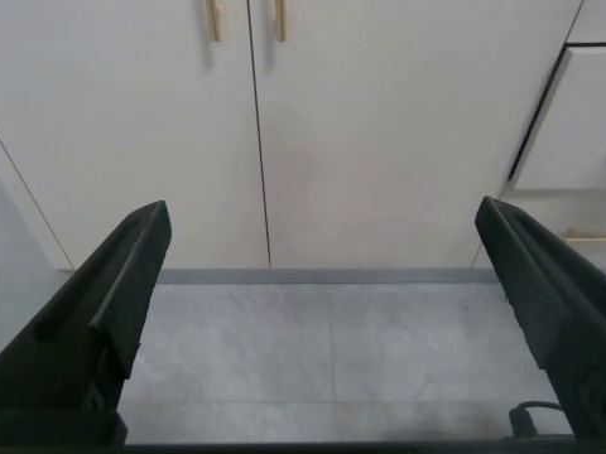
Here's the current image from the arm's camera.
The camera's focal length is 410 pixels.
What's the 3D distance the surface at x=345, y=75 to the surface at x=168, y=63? about 0.239 metres
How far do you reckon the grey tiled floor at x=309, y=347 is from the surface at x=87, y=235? about 0.507 metres
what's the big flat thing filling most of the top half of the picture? white cabinet doors
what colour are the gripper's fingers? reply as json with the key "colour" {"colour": "black"}
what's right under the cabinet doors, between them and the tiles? there's a grey strip running along under the cabinet doors.
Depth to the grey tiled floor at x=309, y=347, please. about 0.897 metres
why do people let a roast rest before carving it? resting lets the juices settle back into the meat so it stays moist when you cut it.
